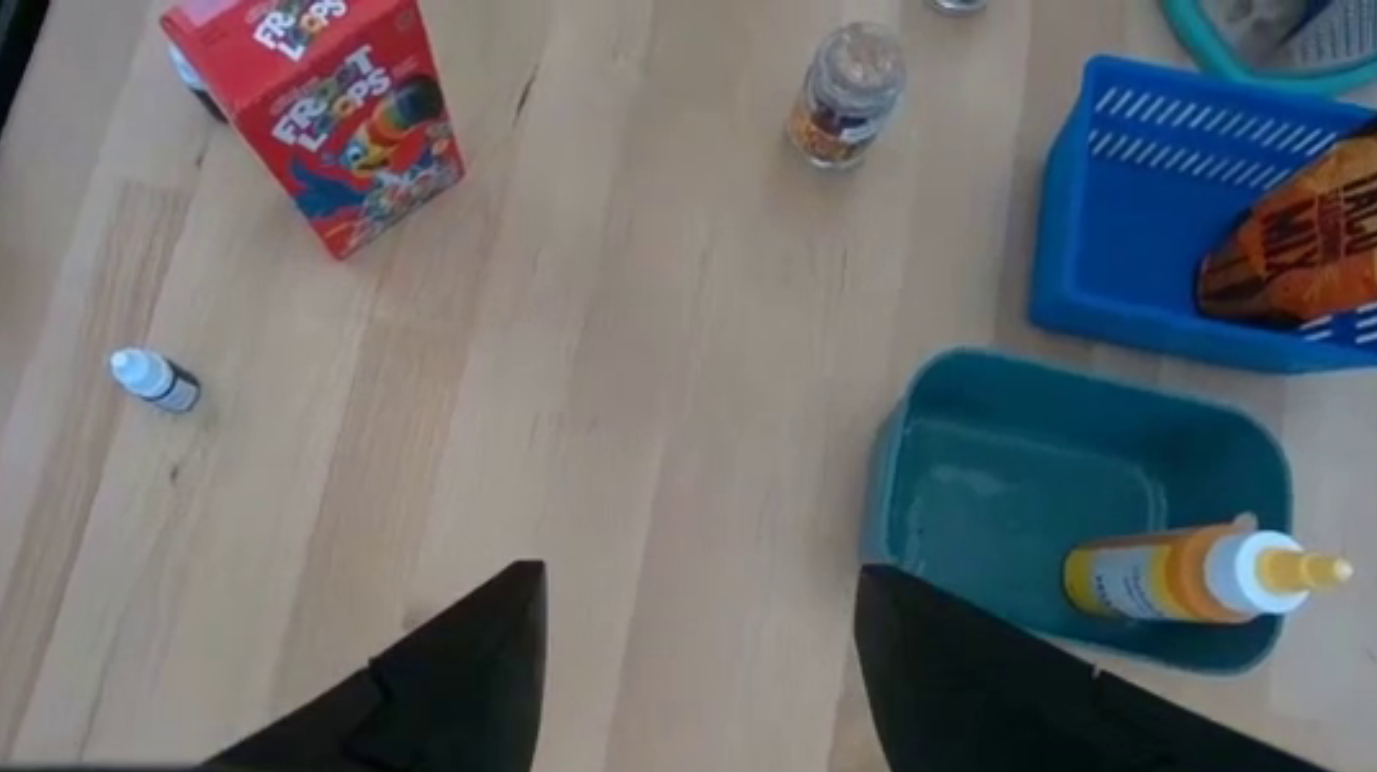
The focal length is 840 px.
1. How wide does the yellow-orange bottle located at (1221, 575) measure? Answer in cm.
About 3.2 centimetres, judging by the image.
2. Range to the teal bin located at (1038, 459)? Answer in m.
0.375 metres or so.
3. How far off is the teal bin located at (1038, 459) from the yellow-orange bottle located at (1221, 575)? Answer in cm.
About 10.4 centimetres.
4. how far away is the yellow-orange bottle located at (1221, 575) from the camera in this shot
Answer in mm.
Roughly 280 millimetres from the viewpoint.
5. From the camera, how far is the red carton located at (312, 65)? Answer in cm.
It's 26.8 centimetres away.
